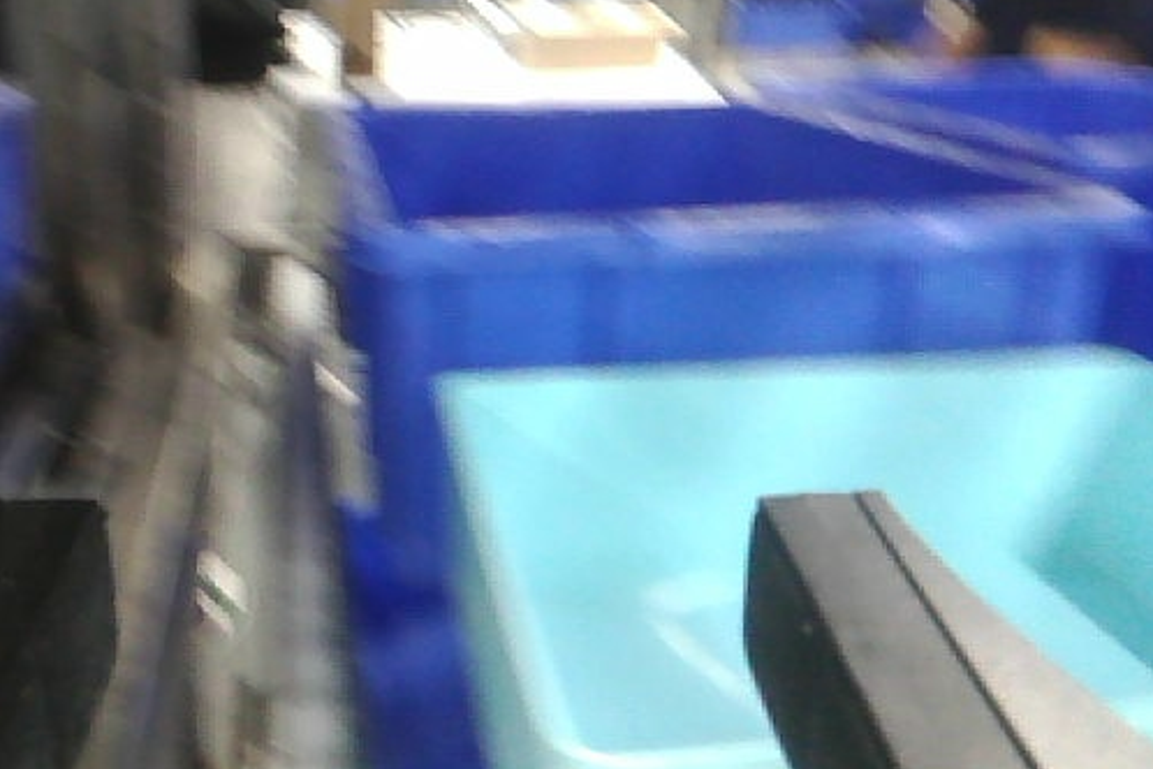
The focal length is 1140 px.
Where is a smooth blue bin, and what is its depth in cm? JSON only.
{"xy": [459, 272], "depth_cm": 49.0}
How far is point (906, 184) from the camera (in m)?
0.727
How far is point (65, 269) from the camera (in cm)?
86.6
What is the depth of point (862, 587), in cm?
9.8
